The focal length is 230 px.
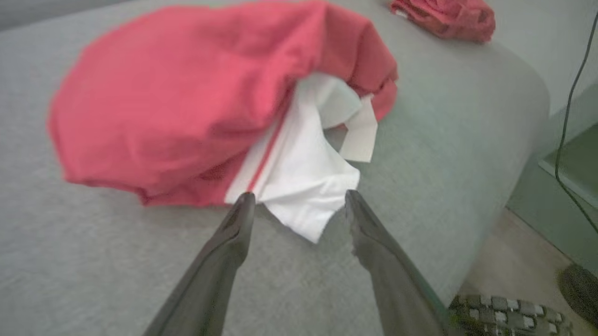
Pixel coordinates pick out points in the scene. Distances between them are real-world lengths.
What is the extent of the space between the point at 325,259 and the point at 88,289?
0.422 ft

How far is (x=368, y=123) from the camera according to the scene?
0.18 metres

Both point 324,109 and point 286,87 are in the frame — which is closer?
point 286,87

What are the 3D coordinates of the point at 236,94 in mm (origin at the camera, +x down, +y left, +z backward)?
(-41, 31, -111)

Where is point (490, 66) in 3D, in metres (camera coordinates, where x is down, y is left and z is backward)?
(-0.171, -0.291, -0.334)

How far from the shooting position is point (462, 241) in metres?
0.18

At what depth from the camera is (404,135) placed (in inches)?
8.44

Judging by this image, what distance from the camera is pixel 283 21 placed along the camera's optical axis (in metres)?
0.11

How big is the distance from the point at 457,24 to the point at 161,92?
0.38 m

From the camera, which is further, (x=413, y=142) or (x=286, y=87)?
(x=413, y=142)

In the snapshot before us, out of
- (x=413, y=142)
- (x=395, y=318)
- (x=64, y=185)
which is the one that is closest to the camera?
(x=395, y=318)

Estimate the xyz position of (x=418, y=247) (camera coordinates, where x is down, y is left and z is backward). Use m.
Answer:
(0.052, -0.088, -0.168)

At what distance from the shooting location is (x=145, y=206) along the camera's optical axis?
0.12 m

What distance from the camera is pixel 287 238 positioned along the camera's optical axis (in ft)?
0.48

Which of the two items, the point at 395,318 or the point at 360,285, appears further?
the point at 360,285

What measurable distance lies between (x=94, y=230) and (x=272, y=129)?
11.5 cm

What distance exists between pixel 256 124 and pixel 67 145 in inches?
3.28

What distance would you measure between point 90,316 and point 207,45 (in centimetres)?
14.6

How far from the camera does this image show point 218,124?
10.6 centimetres

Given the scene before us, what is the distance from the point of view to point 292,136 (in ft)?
0.44

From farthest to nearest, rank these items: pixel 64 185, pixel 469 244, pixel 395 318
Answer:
pixel 469 244, pixel 64 185, pixel 395 318

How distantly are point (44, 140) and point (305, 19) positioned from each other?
0.603ft

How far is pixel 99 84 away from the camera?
108mm
